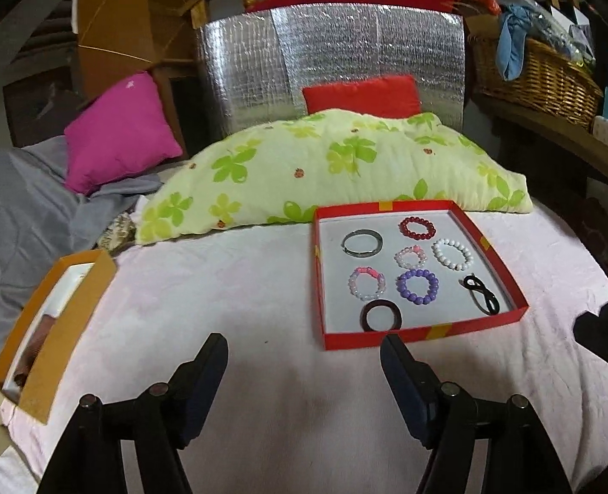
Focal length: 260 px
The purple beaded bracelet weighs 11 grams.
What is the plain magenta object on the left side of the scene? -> A pillow
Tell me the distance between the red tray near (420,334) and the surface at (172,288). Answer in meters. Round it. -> 0.36m
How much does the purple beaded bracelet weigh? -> The purple beaded bracelet weighs 11 grams.
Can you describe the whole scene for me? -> A bed with a pale pink cover holds a long flowered pillow and a shallow red-edged tray of bracelets. Other cushions, a brown open box and a wicker basket are around it, with a shiny silver sheet behind. Black gripper fingers reach in from the bottom.
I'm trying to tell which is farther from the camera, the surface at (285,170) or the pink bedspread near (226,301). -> the surface at (285,170)
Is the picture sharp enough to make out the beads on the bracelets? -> Yes, they can be made out
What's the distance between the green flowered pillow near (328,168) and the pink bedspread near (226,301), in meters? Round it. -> 0.29m
